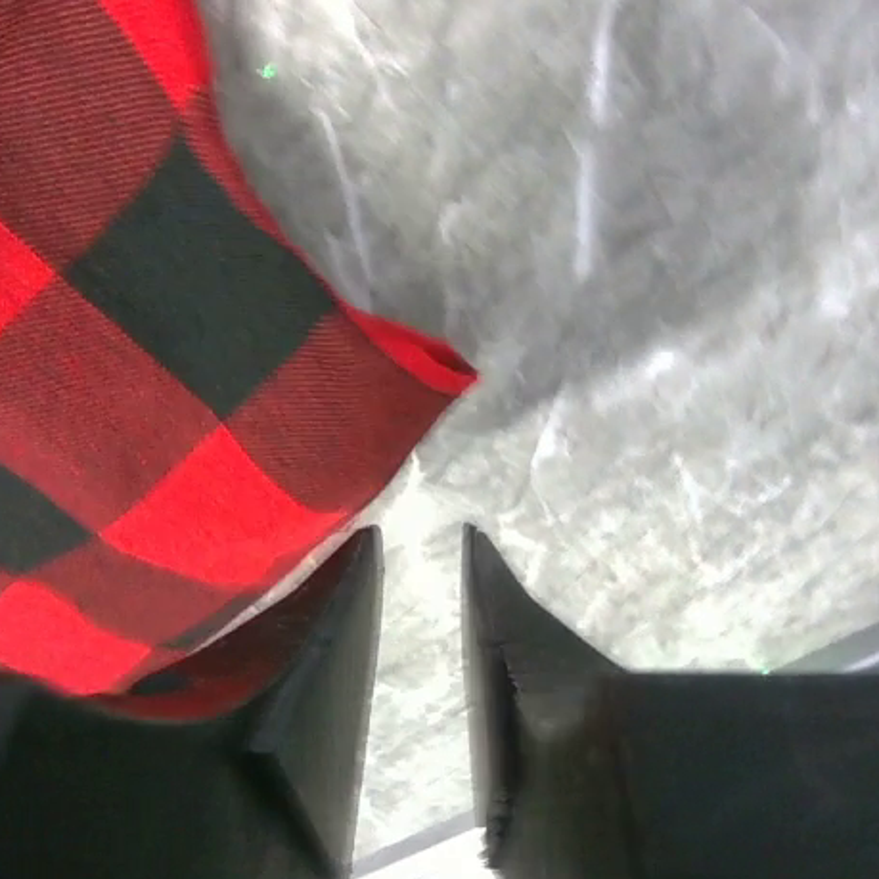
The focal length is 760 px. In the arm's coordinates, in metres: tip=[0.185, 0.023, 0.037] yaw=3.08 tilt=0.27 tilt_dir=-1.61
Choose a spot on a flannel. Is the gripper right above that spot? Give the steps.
Flannel: at (100, 406)
Spot straight below the gripper: (426, 458)
Offset right in the image ≈ -0.065 m
Offset up in the image ≈ 0.023 m
Image right, in the arm's axes = (cos(yaw), sin(yaw)) = (cos(3.08), sin(3.08)) = (-0.998, 0.062)
Image up, in the arm's axes = (-sin(yaw), cos(yaw)) = (-0.062, -0.998)
Move = offset right · image right + offset up · image up = -0.065 · (-0.998, 0.062) + 0.023 · (-0.062, -0.998) = (0.063, -0.027) m
New position = tip + move = (0.185, 0.023) + (0.063, -0.027) = (0.248, -0.004) m
Length of the move = √(0.063² + (-0.027)²) = 0.069 m
Lined up (within 0.02 m)? 0.069 ≥ 0.02, so no
